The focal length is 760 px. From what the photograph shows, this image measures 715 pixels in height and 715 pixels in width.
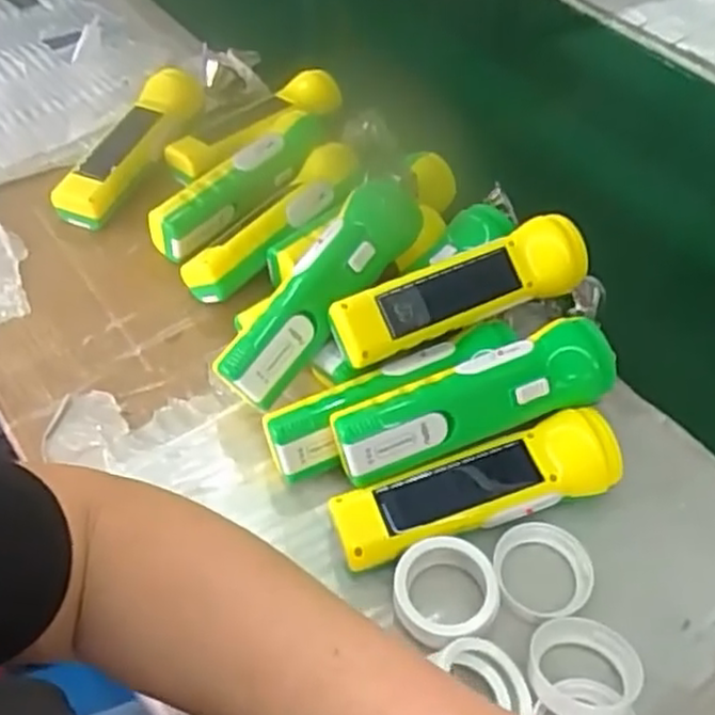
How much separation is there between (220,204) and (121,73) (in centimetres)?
25.4

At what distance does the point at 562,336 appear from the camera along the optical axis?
0.44m

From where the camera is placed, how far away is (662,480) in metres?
0.45

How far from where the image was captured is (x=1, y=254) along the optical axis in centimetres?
56.6

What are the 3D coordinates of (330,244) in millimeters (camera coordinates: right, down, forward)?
(-17, -70, 474)

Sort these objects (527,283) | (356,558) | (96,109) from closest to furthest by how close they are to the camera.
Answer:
(356,558) → (527,283) → (96,109)

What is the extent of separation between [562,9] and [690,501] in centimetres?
74.3

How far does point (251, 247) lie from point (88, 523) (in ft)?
0.90

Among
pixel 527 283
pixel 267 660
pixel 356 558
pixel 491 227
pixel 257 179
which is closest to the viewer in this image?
pixel 267 660

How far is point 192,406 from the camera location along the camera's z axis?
0.49 m

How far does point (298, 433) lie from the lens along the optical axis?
1.411 feet

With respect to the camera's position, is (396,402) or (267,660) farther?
(396,402)

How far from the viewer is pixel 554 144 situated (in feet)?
3.93

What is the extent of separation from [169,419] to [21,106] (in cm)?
38.0

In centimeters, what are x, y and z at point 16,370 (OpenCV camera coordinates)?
(-22.6, 0.9, 50.2)

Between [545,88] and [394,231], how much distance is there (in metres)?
0.76

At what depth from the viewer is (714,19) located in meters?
0.87

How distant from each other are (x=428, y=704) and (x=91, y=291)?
15.86 inches

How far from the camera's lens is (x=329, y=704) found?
0.26 m

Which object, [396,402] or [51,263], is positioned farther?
[51,263]

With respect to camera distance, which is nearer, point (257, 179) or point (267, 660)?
point (267, 660)

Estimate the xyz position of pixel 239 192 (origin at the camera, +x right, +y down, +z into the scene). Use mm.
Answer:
(-89, -125, 574)

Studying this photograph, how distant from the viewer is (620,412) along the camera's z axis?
19.12 inches
